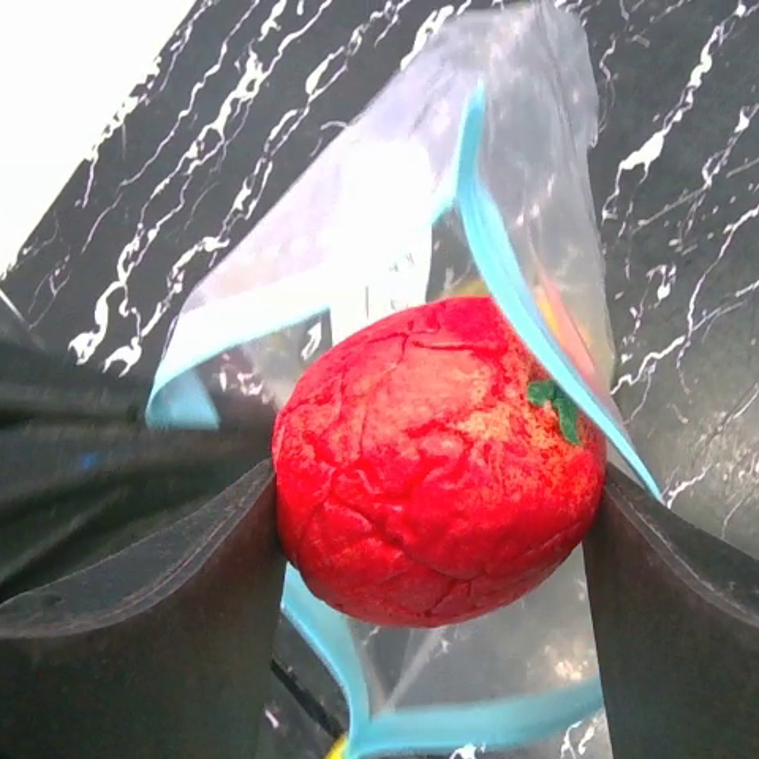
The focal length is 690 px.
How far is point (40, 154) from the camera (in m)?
0.549
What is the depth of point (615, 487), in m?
0.126
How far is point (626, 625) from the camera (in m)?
0.112
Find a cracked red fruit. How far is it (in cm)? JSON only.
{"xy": [438, 483], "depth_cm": 11.2}
